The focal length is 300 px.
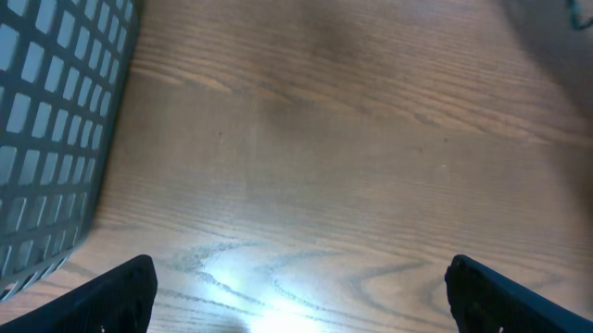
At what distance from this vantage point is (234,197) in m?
0.376

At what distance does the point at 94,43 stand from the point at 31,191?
0.139 m

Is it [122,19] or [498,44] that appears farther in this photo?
[498,44]

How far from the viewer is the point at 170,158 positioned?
373mm

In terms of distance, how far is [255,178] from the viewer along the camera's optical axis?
0.380 meters

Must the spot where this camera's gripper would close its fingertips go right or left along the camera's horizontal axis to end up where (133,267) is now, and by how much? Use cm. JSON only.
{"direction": "left", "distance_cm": 4.6}

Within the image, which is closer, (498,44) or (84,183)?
(84,183)

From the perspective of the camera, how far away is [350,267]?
38.3cm

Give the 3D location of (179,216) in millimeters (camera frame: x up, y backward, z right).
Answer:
(-62, -369, -148)

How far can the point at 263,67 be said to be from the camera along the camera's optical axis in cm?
39.0

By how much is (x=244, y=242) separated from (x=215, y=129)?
0.146 metres

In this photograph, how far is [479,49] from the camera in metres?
0.418

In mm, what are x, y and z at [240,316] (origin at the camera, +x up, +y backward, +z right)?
(-184, -368, -72)

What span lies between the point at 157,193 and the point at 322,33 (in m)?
0.296

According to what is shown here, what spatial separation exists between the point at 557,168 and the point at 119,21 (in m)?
0.579

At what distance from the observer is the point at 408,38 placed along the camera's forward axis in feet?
1.346

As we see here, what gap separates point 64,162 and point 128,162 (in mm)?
104

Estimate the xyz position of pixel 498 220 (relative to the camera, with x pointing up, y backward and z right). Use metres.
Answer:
(-0.073, -0.403, 0.269)

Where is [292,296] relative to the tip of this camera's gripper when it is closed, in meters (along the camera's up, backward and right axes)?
(-0.128, -0.279, -0.008)

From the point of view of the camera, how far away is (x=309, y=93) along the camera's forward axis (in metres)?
0.393

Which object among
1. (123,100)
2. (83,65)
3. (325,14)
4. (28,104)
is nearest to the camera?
(28,104)

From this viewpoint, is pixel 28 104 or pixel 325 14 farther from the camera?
pixel 325 14

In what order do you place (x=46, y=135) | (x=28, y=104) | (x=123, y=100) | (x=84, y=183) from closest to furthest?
1. (x=28, y=104)
2. (x=46, y=135)
3. (x=84, y=183)
4. (x=123, y=100)

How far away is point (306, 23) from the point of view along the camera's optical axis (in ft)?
1.311

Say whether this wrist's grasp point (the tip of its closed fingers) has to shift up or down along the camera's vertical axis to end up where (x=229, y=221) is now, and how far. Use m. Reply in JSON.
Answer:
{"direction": "down", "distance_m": 0.034}

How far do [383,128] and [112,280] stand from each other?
0.368m

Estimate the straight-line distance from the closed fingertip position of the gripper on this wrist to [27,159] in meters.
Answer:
0.235
